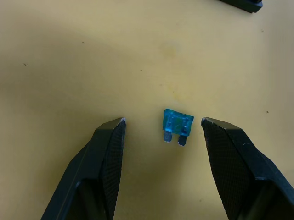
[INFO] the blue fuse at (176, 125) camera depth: 104 mm
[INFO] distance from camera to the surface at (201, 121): 105 mm
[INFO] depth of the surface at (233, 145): 66 mm
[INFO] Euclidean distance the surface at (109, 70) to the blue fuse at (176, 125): 52 mm
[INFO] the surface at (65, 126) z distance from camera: 94 mm
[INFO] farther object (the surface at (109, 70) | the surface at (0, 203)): the surface at (109, 70)
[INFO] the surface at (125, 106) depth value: 104 mm
